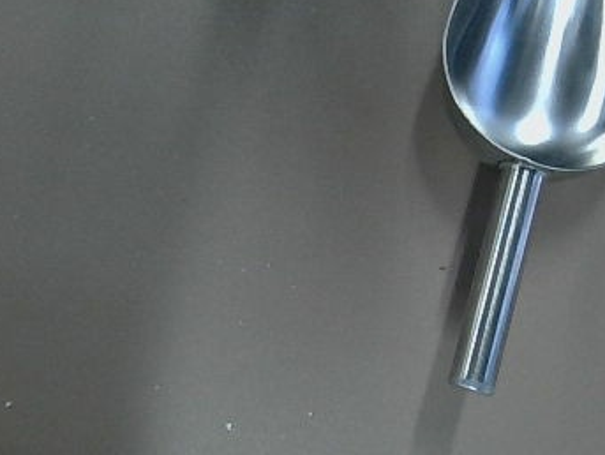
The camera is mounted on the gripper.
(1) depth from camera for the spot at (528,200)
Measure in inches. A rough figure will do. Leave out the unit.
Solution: 13
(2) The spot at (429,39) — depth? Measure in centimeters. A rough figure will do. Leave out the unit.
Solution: 38
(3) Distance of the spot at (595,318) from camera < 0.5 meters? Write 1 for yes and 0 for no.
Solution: 1
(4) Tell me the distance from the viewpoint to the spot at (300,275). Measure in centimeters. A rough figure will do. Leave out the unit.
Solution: 37
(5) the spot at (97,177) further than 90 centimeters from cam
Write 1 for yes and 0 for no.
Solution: 0
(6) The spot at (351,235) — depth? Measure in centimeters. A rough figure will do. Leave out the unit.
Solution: 38
